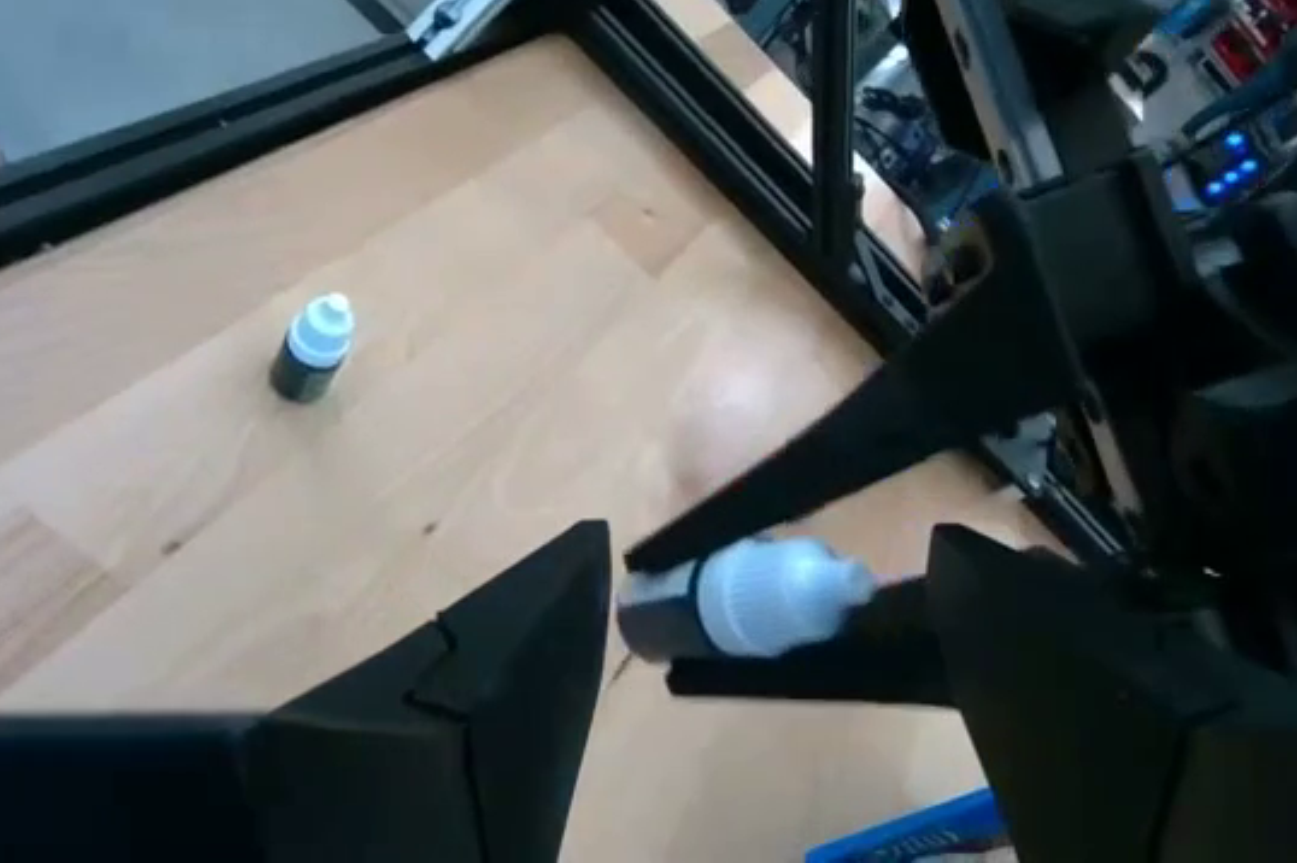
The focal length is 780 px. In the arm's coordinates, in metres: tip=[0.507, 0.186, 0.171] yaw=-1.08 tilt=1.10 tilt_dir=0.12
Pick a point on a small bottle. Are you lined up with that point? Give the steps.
Small bottle: at (758, 596)
Going straight down, the gripper lands at: (733, 585)
Error right in the picture ≈ 0.004 m
Error up in the picture ≈ -0.002 m
Picture right, in the arm's axes = (cos(yaw), sin(yaw)) = (cos(-1.08), sin(-1.08)) = (0.471, -0.882)
Picture up, in the arm's axes = (-sin(yaw), cos(yaw)) = (0.882, 0.471)
Move = error right · picture right + error up · picture up = 0.004 · (0.471, -0.882) + (-0.002) · (0.882, 0.471) = (0.000, -0.004) m
Target = tip + move = (0.507, 0.186) + (0.000, -0.004) = (0.507, 0.182) m
Distance to move = √(0.000² + (-0.004)²) = 0.004 m
Lined up (within 0.02 m)? 0.004 < 0.02, so yes
